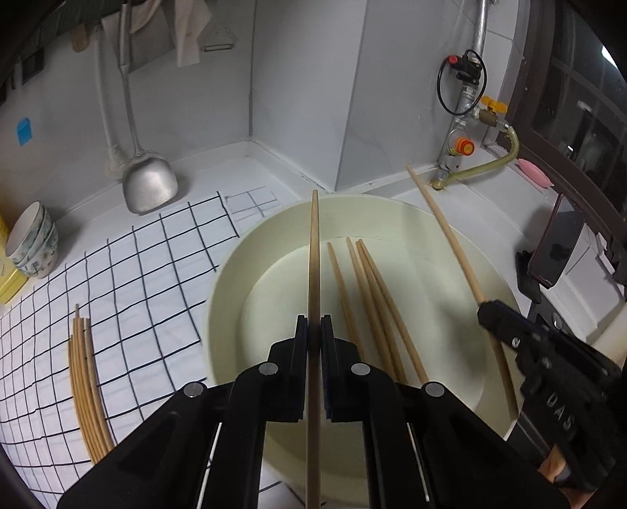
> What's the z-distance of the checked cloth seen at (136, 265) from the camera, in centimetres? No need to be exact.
Approximately 25 cm.
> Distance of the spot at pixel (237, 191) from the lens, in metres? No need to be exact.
Approximately 0.38 m.
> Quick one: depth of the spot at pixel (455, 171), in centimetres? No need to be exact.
Approximately 38 cm.
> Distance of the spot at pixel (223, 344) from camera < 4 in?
No.
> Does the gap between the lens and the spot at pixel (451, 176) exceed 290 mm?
Yes.
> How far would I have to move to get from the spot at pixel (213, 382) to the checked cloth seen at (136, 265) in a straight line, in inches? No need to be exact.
Approximately 9 in.
